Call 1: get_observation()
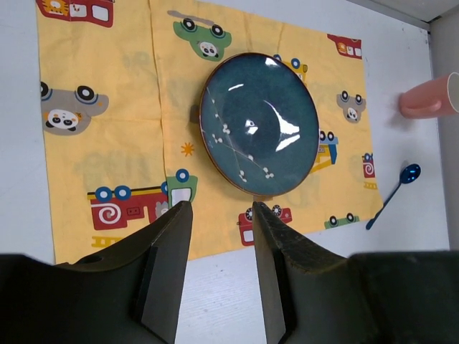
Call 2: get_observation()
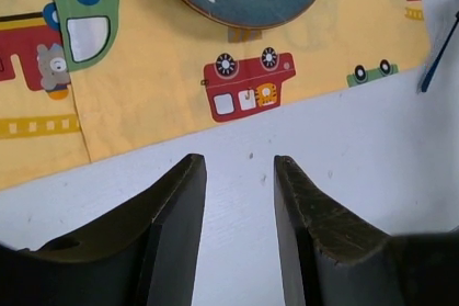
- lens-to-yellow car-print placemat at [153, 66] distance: 0.317 metres
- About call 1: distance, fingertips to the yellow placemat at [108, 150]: 0.236 metres
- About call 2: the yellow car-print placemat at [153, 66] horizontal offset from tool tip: left: 0.068 metres
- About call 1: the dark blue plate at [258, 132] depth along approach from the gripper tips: 0.242 metres
